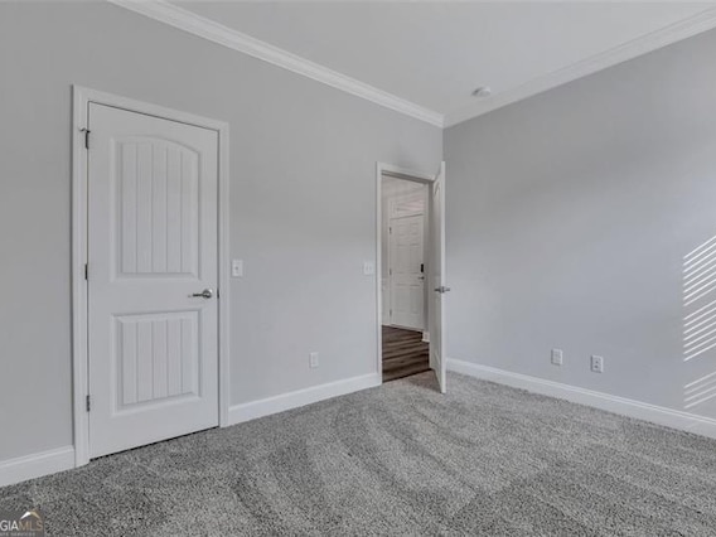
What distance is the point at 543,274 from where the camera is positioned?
3275mm

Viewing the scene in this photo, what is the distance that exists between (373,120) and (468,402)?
2.63 m

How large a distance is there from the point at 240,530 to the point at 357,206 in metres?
2.52

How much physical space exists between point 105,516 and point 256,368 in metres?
1.23

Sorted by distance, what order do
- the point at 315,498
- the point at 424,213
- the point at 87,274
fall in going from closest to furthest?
1. the point at 315,498
2. the point at 87,274
3. the point at 424,213

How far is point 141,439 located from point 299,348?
117cm

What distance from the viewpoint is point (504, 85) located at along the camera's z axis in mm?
3369

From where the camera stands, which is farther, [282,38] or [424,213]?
[424,213]

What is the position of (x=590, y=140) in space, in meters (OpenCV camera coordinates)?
(1.85, -1.02, 2.97)

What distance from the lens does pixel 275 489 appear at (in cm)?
190

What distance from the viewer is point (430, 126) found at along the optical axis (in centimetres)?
404

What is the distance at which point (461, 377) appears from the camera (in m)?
3.80

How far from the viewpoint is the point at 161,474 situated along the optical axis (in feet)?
6.75

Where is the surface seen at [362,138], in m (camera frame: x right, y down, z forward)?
(0.04, -1.19, 3.47)

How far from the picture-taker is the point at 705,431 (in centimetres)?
241

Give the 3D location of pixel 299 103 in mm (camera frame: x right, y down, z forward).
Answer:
(-464, -1314, 3057)

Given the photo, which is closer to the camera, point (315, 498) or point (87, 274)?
point (315, 498)

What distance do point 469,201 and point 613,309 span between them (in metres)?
1.67

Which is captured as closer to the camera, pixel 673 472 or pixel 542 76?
pixel 673 472

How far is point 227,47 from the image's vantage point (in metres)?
2.69

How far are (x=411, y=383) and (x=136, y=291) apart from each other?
2.44 metres

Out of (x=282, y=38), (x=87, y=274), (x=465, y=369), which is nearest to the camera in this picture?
(x=87, y=274)

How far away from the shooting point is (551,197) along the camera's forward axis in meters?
3.23
